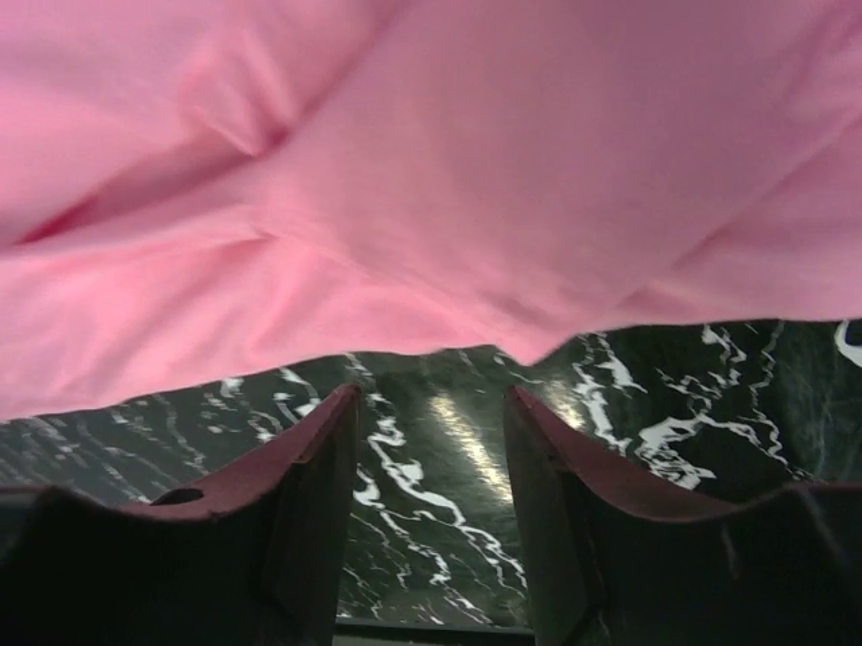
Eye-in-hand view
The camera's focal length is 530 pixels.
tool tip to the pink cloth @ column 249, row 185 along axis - 7.5 cm.
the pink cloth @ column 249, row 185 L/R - Left.
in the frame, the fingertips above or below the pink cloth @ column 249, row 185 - Below.
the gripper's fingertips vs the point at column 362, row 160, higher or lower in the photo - Lower.
